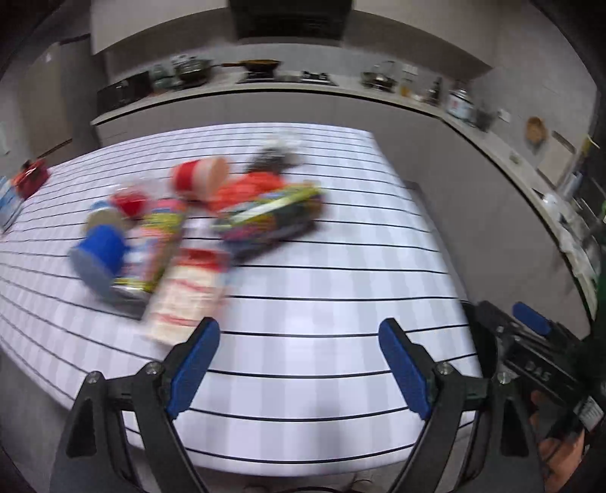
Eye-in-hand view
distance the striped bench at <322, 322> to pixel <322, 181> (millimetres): 234
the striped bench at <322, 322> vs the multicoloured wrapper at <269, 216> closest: striped bench
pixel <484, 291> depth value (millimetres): 1040
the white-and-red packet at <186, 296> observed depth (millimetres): 186
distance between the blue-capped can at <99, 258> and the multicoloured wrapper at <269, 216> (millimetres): 189
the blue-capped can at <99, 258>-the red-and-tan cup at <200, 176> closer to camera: blue-capped can
